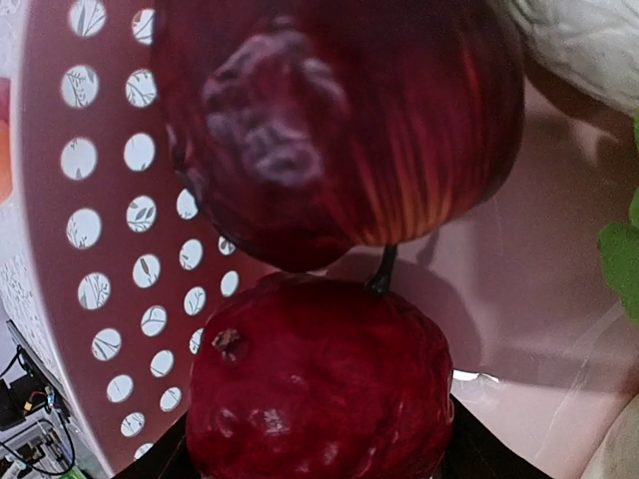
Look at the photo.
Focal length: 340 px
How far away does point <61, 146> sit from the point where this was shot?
5.2 centimeters.
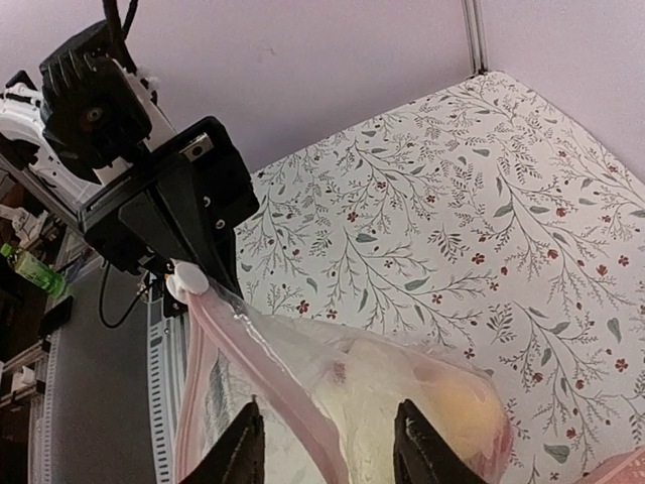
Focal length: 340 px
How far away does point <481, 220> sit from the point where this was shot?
45.5 centimeters.
